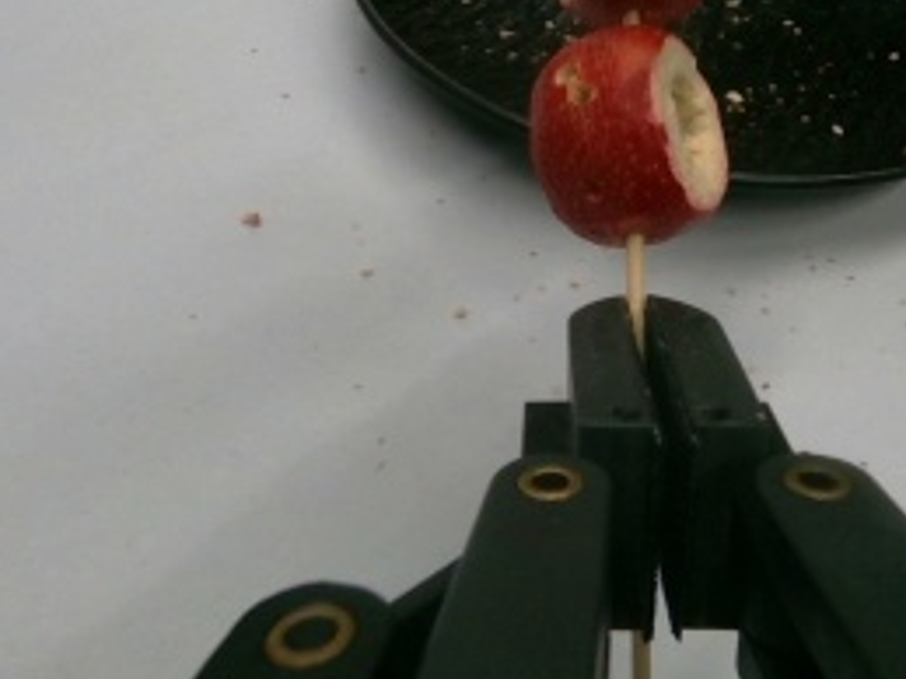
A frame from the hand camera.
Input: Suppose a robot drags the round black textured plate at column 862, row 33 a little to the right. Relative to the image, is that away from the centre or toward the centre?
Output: Away from the centre.
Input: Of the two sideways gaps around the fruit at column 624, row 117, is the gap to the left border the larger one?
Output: Yes.
